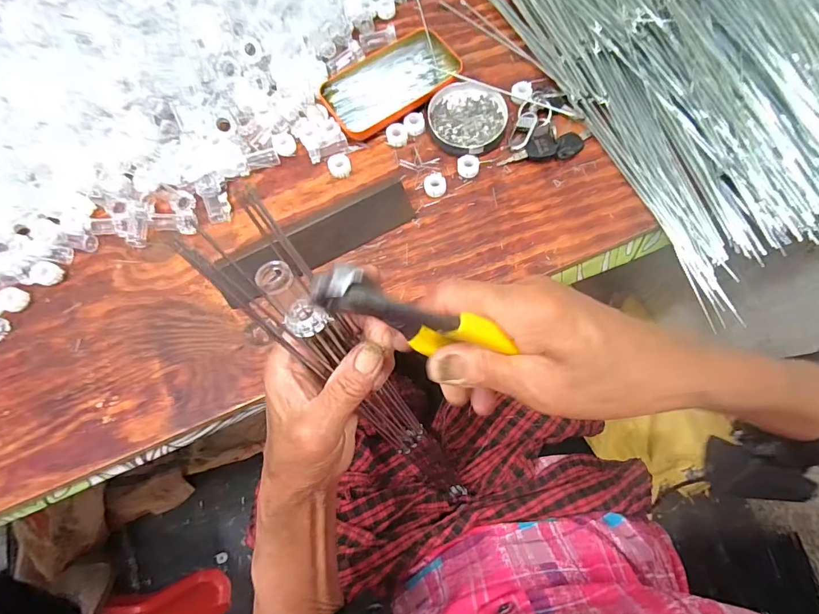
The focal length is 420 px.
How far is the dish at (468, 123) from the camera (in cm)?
43.9
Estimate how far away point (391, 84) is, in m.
0.443
